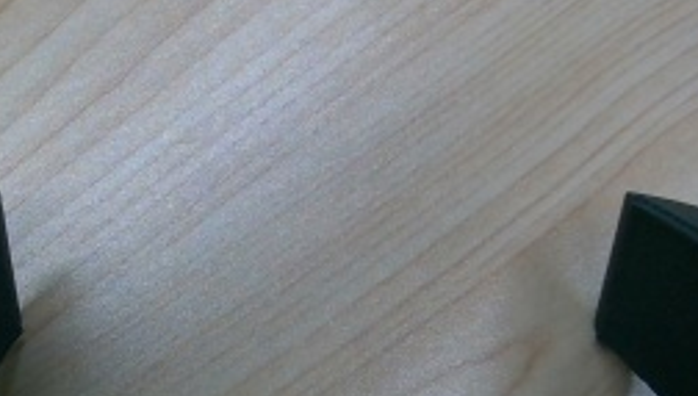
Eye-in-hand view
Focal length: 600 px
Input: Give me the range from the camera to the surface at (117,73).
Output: 11.0 cm.
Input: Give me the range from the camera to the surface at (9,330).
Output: 8.2 cm.
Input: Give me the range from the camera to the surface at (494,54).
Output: 12.4 cm.
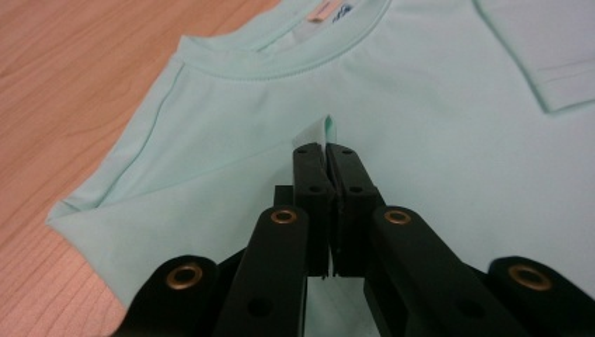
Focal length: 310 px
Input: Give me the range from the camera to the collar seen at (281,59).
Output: 15.3 cm.
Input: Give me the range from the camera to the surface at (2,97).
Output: 16.1 cm.
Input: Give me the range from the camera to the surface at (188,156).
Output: 12.6 cm.
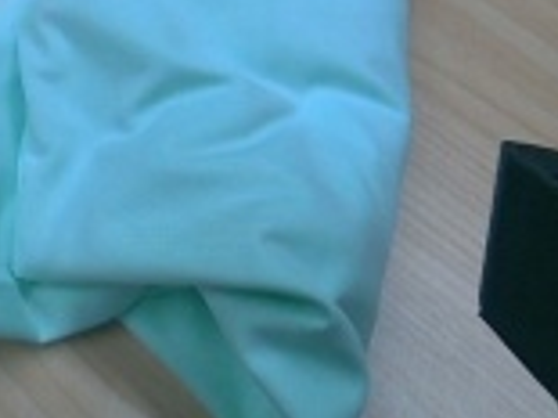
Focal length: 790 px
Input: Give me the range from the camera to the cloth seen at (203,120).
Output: 16.9 cm.
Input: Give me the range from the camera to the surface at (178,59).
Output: 17.4 cm.
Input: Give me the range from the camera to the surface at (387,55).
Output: 19.9 cm.
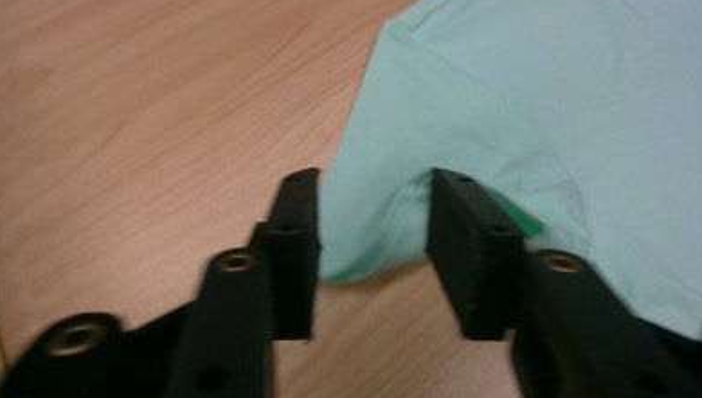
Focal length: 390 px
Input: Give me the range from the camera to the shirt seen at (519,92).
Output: 18.8 cm.
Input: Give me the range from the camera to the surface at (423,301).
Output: 15.0 cm.
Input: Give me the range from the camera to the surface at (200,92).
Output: 19.9 cm.
